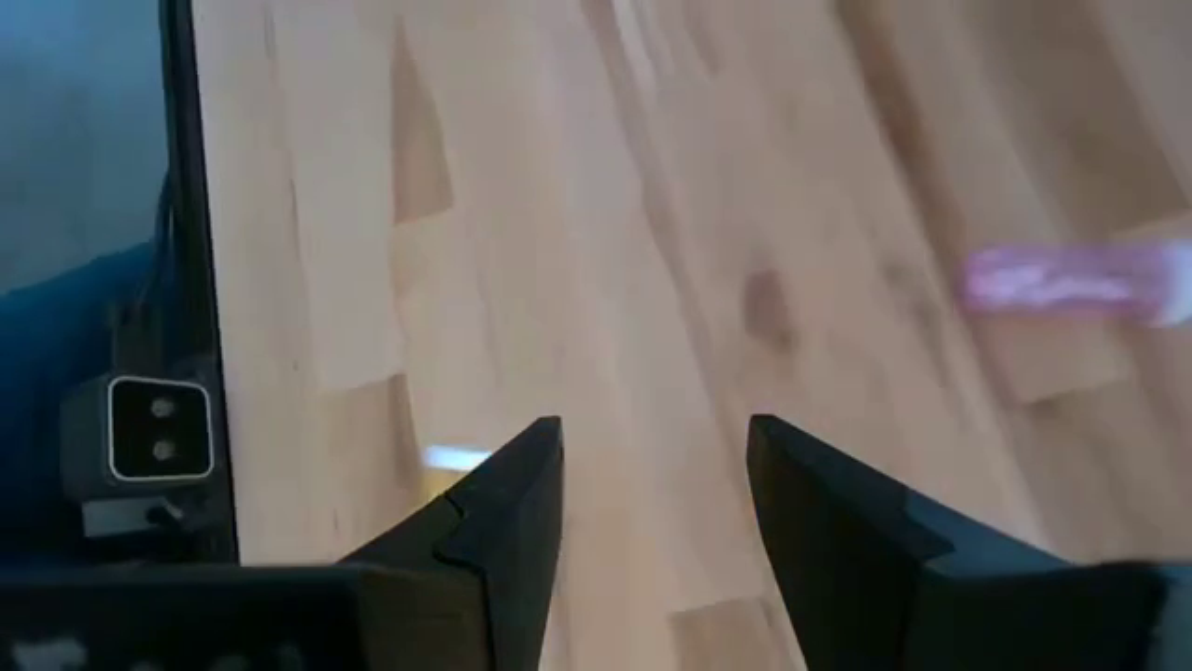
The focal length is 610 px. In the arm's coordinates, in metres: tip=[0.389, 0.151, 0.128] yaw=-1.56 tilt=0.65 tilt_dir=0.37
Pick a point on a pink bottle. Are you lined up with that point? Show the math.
Pink bottle: pixel (1114, 280)
Going straight down, the gripper lands at: (723, 461)
Offset right in the image ≈ 0.139 m
Offset up in the image ≈ 0.062 m
Image right, in the arm's axes = (cos(yaw), sin(yaw)) = (cos(-1.56), sin(-1.56)) = (0.011, -1.000)
Image up, in the arm's axes = (-sin(yaw), cos(yaw)) = (1.000, 0.011)
Move = offset right · image right + offset up · image up = 0.139 · (0.011, -1.000) + 0.062 · (1.000, 0.011) = (0.064, -0.138) m
New position = tip + move = (0.389, 0.151) + (0.064, -0.138) = (0.453, 0.013) m
Length of the move = √(0.064² + (-0.138)²) = 0.152 m
Lined up (within 0.02 m)? 0.152 ≥ 0.02, so no
